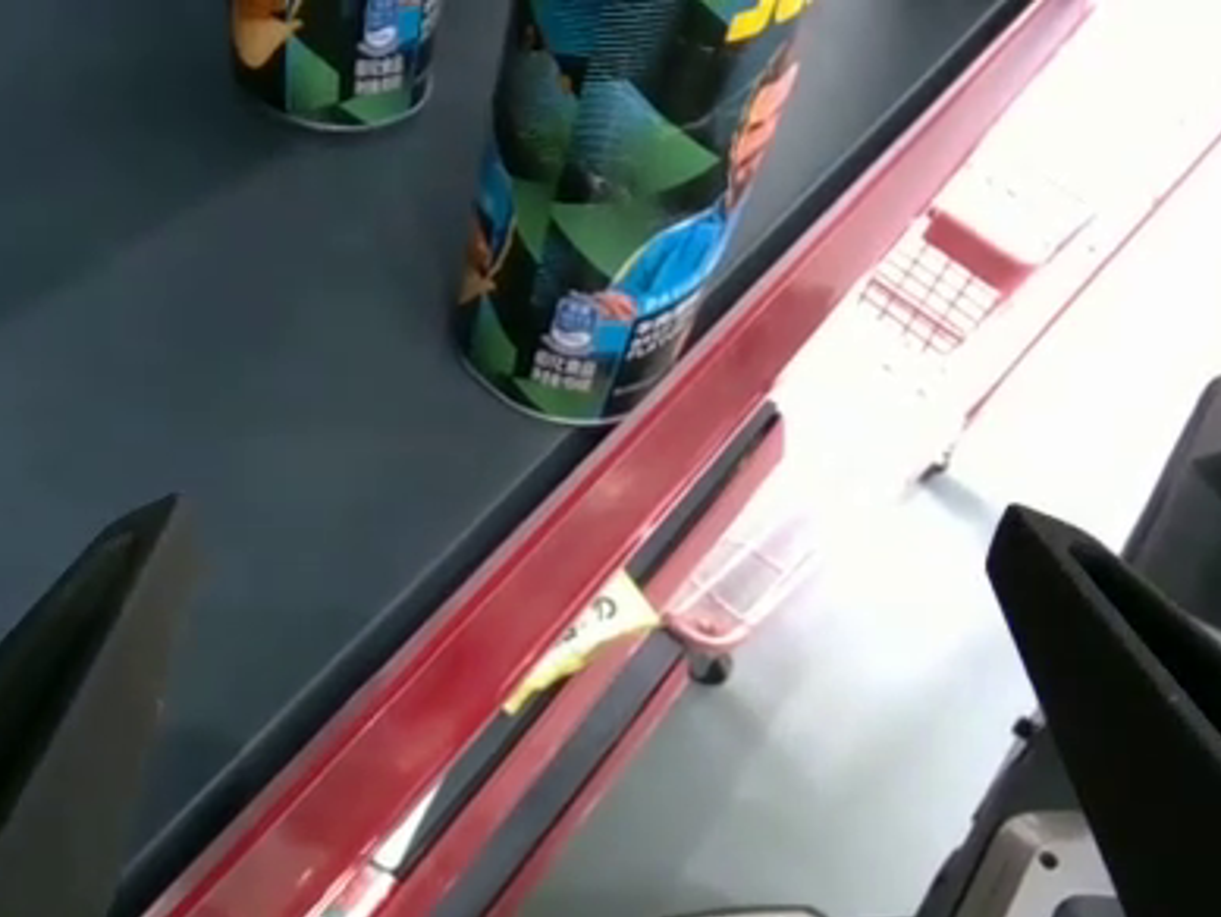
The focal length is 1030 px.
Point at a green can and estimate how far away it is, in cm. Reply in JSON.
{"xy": [645, 83], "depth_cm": 20.1}
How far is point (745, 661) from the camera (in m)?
1.35
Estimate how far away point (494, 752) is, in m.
0.68
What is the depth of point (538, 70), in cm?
21.0
